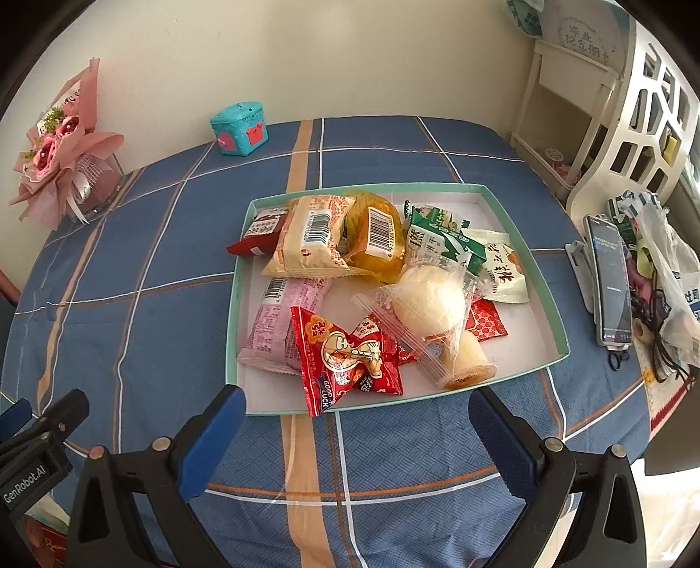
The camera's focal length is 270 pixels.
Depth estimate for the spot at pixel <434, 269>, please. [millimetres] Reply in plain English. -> Along the camera's viewing axis, the spot at pixel <434, 269> is 197 mm out.
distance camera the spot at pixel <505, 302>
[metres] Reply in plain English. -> The camera is separated from the spot at pixel <505, 302> by 0.222 m.
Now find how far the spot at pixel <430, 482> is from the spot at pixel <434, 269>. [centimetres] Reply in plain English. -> The distance from the spot at pixel <434, 269> to the spot at pixel <430, 482> is 16.2 cm.
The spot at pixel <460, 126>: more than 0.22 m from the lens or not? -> yes
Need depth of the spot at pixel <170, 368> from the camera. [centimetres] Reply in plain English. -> From the viewpoint of this photo, the spot at pixel <170, 368> is 21.0 cm away.
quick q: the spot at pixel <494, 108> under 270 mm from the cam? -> no
